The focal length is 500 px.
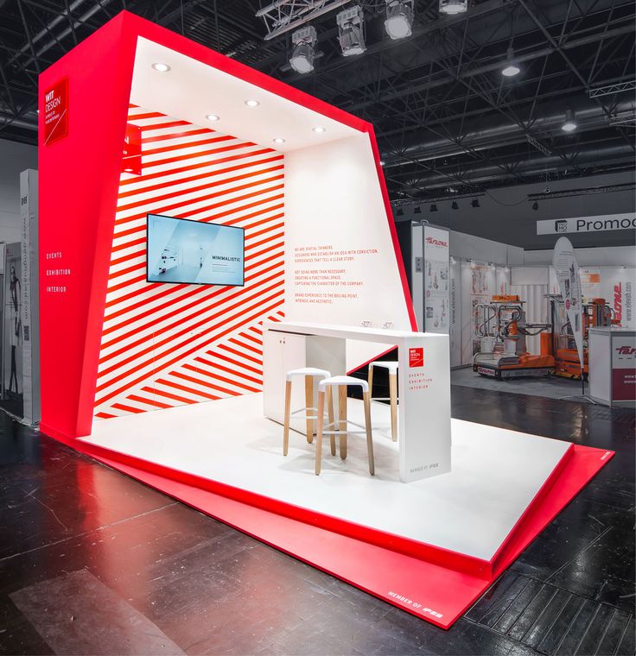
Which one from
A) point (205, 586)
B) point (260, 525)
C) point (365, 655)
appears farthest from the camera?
point (260, 525)

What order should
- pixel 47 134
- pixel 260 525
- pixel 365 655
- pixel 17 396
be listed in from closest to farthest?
pixel 365 655, pixel 260 525, pixel 47 134, pixel 17 396

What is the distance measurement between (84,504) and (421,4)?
7.10m

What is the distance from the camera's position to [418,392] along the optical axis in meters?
3.32

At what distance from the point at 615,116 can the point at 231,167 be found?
6.58 metres

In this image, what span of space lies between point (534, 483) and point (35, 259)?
4842 mm

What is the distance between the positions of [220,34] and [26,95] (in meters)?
4.03

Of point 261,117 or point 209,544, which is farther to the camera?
point 261,117

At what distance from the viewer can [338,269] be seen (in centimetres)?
597

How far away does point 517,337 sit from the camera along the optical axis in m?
9.52

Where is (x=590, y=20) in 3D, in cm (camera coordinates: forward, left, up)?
(745, -405, 458)

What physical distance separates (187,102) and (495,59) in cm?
550

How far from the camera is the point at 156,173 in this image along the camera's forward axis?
5328mm

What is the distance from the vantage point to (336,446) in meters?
4.15

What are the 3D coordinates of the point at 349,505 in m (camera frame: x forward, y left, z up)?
(2.94, -0.19, -1.04)

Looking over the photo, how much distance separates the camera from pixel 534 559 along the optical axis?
2.54 meters

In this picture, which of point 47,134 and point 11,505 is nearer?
point 11,505

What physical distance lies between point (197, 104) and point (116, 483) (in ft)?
11.7

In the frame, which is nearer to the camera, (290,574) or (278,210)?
(290,574)

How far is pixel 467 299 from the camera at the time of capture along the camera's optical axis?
10.6 m

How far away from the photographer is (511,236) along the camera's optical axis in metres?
14.4

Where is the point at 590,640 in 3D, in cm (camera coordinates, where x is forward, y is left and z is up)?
(191, -104, -119)

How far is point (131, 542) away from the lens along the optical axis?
8.68ft
